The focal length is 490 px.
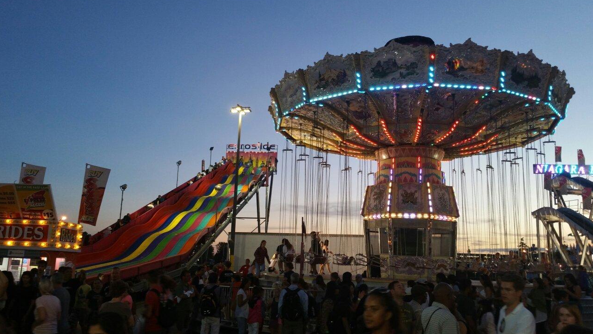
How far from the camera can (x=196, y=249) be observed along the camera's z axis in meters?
28.8

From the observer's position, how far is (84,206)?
20.4 m

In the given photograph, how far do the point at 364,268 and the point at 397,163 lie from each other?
16.6ft

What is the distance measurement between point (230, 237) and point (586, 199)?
2325cm

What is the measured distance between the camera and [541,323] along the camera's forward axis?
8.55 metres

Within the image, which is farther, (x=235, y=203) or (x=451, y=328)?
(x=235, y=203)

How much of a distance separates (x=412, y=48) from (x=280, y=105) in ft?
21.4

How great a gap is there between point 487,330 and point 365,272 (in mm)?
14512

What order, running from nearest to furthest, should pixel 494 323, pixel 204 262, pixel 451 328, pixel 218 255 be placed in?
pixel 451 328
pixel 494 323
pixel 204 262
pixel 218 255

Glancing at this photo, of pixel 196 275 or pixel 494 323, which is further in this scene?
pixel 196 275

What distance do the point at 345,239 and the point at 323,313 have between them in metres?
17.6

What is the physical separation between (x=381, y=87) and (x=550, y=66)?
244 inches

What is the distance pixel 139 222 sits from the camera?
31.4 metres

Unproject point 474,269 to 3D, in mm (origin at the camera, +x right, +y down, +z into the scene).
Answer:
(7197, 4120, 19700)

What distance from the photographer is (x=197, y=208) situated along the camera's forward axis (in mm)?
35641

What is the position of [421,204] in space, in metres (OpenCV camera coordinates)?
(5.31, 1.59, 20.70)

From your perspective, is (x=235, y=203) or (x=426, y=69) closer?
(x=426, y=69)

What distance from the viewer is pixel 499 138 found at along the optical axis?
23.9 m

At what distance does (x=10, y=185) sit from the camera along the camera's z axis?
66.7 feet

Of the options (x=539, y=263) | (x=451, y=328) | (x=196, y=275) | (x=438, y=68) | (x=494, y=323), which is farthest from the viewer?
(x=539, y=263)

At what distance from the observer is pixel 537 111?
1992cm

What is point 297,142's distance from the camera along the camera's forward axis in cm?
2678

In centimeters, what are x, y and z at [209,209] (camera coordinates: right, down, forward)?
(-634, 306, 3564)
